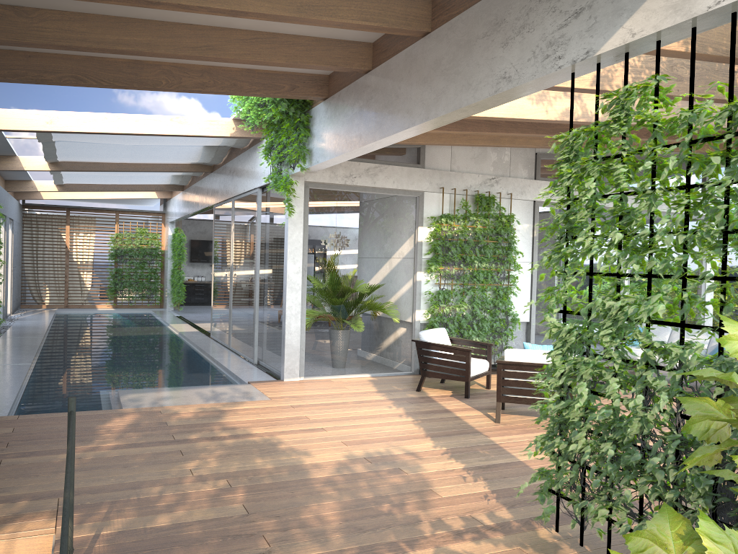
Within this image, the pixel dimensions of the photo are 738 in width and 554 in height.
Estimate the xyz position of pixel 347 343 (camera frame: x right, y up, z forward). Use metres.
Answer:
(-0.29, -0.92, 8.85)

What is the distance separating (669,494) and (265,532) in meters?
2.17

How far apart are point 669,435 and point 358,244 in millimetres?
6261

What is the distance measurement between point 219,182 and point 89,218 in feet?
31.7

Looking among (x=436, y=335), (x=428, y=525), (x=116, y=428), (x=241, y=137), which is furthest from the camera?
(x=241, y=137)

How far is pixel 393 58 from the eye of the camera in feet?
18.4

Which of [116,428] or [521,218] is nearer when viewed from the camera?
[116,428]

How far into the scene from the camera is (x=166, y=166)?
1300 cm

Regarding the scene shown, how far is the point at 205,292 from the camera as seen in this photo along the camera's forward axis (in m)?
22.4

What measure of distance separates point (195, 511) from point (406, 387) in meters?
4.54

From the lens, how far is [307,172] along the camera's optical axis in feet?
26.3

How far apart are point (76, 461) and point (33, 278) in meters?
17.0

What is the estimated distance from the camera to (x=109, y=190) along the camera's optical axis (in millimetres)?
16473

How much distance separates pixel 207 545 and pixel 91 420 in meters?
3.14

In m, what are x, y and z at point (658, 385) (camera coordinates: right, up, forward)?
(1.35, -0.51, 2.99)

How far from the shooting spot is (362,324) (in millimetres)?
8935

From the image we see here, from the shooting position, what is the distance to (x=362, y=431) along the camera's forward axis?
19.7ft

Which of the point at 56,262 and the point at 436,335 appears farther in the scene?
the point at 56,262

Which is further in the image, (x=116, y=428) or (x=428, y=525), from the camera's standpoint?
(x=116, y=428)

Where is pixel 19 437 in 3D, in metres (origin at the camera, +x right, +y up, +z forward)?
(-2.99, -1.37, 5.47)

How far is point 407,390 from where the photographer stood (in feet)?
26.4

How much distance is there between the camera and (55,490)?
4.27 m

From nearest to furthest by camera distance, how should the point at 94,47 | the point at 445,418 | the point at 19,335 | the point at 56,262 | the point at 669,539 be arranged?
the point at 669,539 < the point at 94,47 < the point at 445,418 < the point at 19,335 < the point at 56,262
